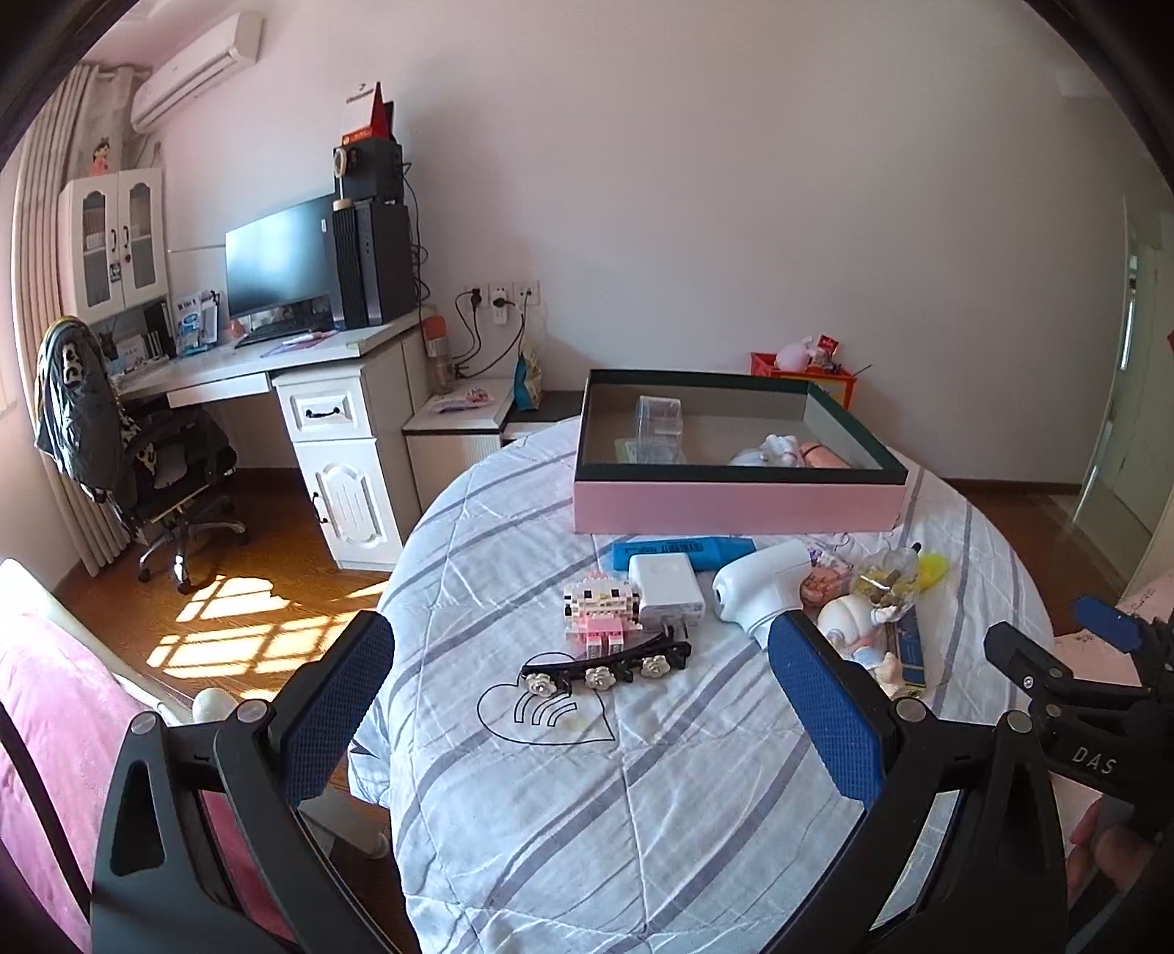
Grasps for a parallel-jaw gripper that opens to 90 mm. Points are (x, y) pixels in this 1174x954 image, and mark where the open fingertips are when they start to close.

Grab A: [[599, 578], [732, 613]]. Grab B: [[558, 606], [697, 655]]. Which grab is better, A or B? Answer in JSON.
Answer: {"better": "B", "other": "blocked"}

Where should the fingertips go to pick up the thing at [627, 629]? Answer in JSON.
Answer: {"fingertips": [[558, 605], [699, 647]]}

